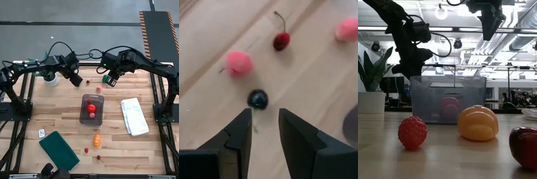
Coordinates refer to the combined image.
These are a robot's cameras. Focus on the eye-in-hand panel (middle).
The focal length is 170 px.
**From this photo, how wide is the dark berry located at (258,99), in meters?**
Approximately 0.023 metres.

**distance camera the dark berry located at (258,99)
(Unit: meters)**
Approximately 0.190 metres.

